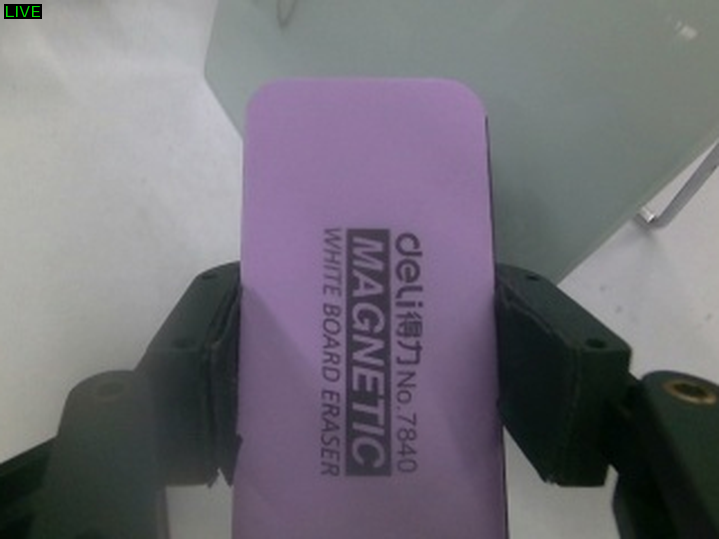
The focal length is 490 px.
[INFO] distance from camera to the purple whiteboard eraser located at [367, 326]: 89 mm
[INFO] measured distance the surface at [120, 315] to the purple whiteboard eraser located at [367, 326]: 136 mm
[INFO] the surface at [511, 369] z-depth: 87 mm
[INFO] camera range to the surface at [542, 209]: 129 mm
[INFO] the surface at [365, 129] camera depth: 94 mm
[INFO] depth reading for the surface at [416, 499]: 85 mm
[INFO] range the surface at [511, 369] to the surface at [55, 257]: 192 mm
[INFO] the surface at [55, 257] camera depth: 197 mm
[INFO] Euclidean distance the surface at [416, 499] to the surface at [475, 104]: 73 mm
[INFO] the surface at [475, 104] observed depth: 95 mm
